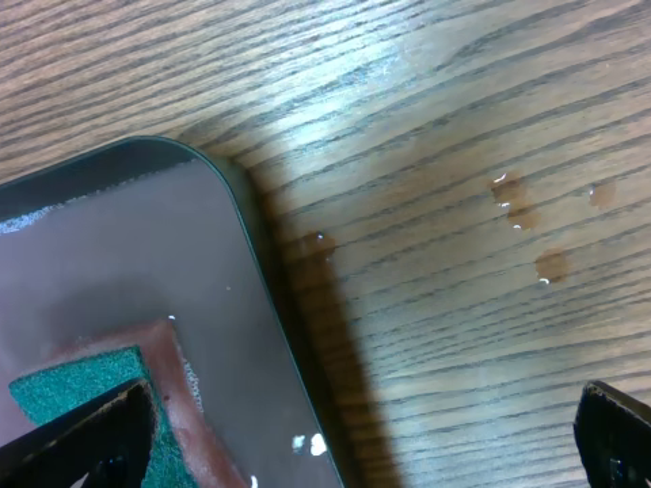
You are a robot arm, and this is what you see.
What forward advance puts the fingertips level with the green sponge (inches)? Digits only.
2.5
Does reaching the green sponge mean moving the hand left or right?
left
